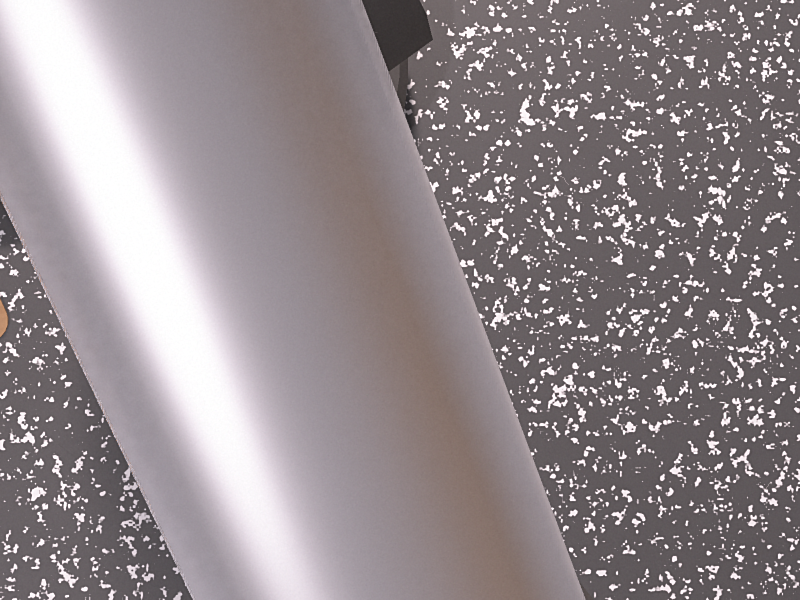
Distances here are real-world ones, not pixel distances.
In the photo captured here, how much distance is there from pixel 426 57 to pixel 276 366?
1.462 feet

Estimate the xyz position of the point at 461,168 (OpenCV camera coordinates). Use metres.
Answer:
(0.030, -0.064, 0.691)

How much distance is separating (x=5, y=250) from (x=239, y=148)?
46.0cm

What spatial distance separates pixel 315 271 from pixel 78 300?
0.157ft

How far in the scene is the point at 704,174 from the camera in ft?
2.269

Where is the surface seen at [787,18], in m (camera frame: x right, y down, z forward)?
(0.190, -0.138, 0.696)

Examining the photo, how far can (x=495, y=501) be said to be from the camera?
11.69 inches

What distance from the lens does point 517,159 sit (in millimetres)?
691

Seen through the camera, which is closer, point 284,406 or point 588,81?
point 284,406

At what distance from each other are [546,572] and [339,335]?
0.261 ft

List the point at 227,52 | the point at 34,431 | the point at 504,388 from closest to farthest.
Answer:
the point at 227,52 → the point at 504,388 → the point at 34,431

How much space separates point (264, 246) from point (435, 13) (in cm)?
45.3

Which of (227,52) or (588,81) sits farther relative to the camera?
(588,81)

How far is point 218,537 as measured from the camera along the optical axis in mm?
286

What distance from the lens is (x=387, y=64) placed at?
0.558m

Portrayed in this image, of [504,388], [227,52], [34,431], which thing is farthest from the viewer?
[34,431]

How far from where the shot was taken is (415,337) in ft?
0.920

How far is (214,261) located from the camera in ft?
0.858

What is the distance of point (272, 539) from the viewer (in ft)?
0.926

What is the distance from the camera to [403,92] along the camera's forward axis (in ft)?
2.165

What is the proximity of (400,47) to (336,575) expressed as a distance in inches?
12.21

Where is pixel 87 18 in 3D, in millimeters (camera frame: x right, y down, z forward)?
(-54, -49, 246)
